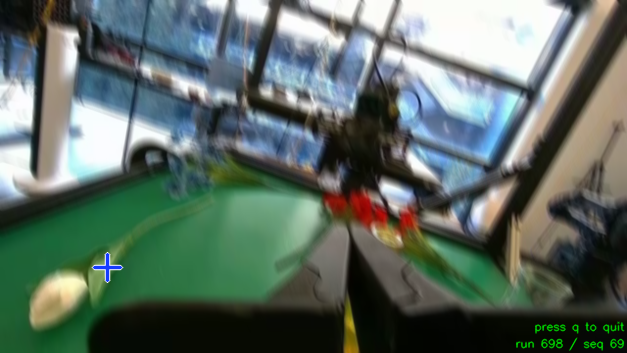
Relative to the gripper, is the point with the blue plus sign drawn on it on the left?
yes
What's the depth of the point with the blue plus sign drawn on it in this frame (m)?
approximately 0.34 m
